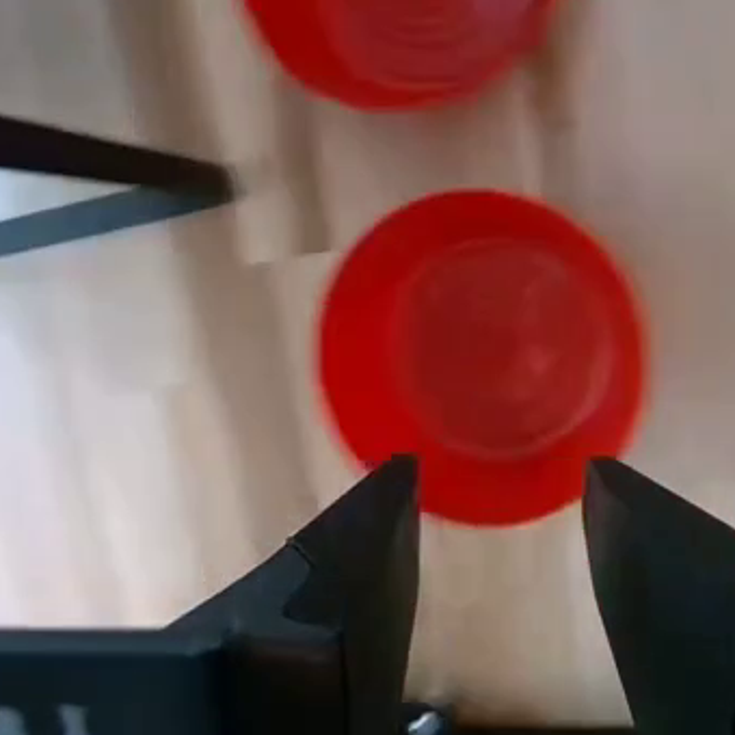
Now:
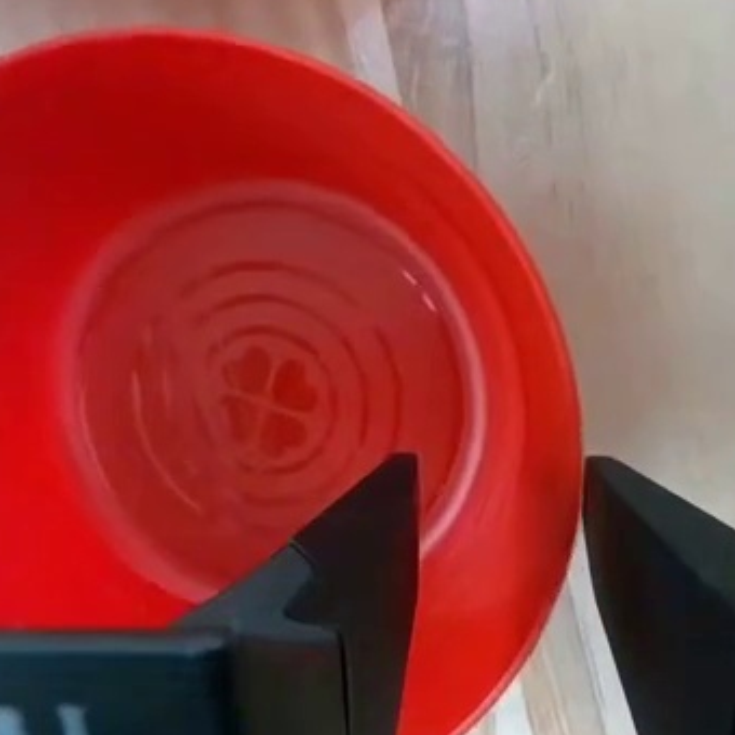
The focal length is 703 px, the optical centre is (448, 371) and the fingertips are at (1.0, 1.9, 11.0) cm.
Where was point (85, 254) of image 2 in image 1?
[402, 280]
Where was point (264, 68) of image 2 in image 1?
[491, 194]
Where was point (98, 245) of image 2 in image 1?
[408, 275]
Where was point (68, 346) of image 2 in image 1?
[395, 322]
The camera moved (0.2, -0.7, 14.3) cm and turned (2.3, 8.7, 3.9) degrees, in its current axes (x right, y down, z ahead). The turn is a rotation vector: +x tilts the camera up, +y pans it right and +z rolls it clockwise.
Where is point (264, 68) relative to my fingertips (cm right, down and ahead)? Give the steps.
Match in image 1: (491, 194)
Lens distortion: small
Without the rotation = (491, 194) rotated by (-2.3, -8.7, -3.9) degrees = (373, 224)
Shift in y = 224 - 68 = 156 px
Pixels from centre = 224 - 371 = -147 px
Depth = (focal length × move down - pixels from centre × move ahead) / shift = (703 × (-0.7) - (-147) × 14.3) / 156 = (-492.1 - (-2102.1)) / 156 = 1610 / 156 = 10.3 cm
Right of the camera = (x - centre x) × depth / focal length = (264 - 448) × 10.3 / 703 = -2.7 cm
Down from the camera = (y - centre y) × depth / focal length = (68 - 371) × 10.3 / 703 = -4.4 cm
From the fingertips = (right, down, depth) - fingertips = (-2.7, -4.4, 10.3) - (1.0, 1.9, 11.0) = (-3.7, -6.3, -0.7) cm
Is that point where the fingertips would close? no
